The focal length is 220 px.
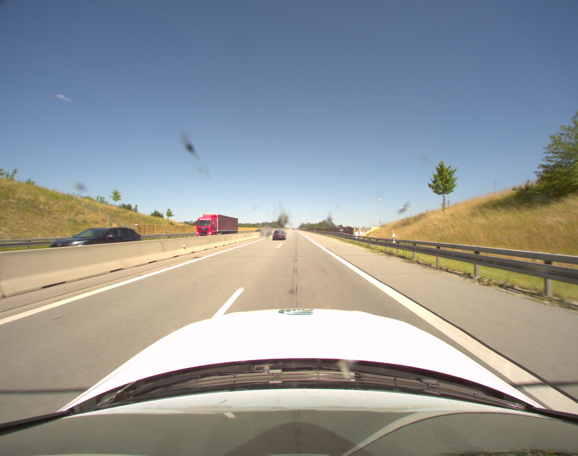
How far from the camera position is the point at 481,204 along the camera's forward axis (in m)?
17.5

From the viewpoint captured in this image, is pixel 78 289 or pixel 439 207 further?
pixel 439 207

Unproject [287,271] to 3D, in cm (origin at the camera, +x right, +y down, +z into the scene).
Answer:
(-18, 155, 759)

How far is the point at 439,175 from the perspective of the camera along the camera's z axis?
22070 mm

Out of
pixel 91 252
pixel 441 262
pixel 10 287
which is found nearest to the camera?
pixel 10 287

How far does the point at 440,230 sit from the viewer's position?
17.7 m

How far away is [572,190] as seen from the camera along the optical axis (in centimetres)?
1204

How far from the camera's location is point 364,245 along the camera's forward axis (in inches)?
740

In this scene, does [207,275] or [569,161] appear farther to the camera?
[569,161]

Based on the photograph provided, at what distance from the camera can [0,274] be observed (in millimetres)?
4881

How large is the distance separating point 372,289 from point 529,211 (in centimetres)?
1504

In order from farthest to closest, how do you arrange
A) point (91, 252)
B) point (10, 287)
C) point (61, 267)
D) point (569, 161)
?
1. point (569, 161)
2. point (91, 252)
3. point (61, 267)
4. point (10, 287)

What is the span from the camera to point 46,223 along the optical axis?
932 inches

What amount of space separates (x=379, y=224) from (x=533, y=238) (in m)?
24.4

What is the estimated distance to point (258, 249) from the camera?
15743 mm

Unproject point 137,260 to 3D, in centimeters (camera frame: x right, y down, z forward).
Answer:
(-651, 140, 907)

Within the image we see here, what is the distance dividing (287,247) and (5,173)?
47826 mm

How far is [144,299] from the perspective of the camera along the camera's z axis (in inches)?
188

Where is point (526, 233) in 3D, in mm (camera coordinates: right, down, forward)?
(11988, 314, 11116)

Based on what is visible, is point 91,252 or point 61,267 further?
point 91,252

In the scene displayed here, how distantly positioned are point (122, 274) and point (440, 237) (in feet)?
63.9

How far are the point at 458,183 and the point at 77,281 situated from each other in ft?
89.6

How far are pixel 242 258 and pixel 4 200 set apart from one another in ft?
104
